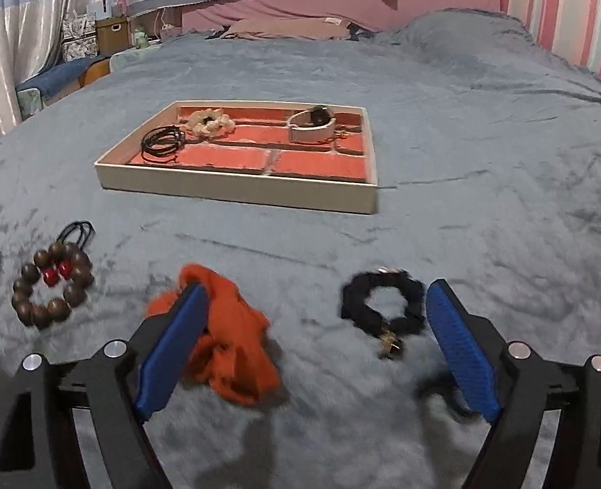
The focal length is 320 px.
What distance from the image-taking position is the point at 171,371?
0.084 meters

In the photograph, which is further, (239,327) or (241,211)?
(241,211)

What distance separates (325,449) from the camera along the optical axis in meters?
0.160

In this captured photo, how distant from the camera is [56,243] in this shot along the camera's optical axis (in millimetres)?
243

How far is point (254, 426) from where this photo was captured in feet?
0.558

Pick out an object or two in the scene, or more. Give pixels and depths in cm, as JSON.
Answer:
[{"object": "bed", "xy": [522, 161], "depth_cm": 36.8}]

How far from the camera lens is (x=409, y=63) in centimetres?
95.3

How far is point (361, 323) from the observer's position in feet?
0.715

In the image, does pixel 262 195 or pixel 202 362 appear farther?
pixel 262 195

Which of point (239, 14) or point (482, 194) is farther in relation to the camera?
point (239, 14)

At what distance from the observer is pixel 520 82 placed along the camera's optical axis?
533mm

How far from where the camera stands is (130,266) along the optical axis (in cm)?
25.2

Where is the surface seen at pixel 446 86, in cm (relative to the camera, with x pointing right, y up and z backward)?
(39.1, 41.3, -71.8)

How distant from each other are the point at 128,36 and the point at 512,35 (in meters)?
2.445

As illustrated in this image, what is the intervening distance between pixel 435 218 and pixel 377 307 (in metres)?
0.132

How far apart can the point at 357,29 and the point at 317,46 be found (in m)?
0.586

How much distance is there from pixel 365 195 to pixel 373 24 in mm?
1705

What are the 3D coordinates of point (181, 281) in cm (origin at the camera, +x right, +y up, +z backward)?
(-7.7, -2.5, -19.8)
